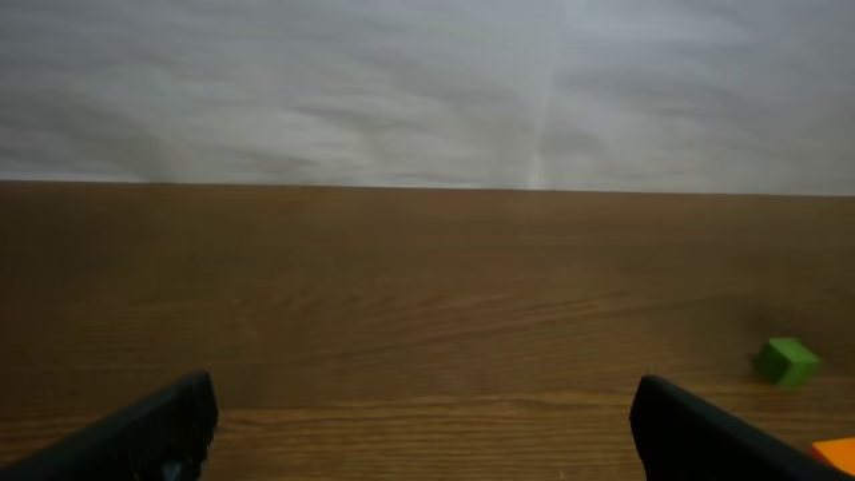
Q: depth of the small green cube
A: I'd estimate 34 cm.
Q: need to line the fingers up with the small green cube, which way, left or right?
A: Right, no doubt.
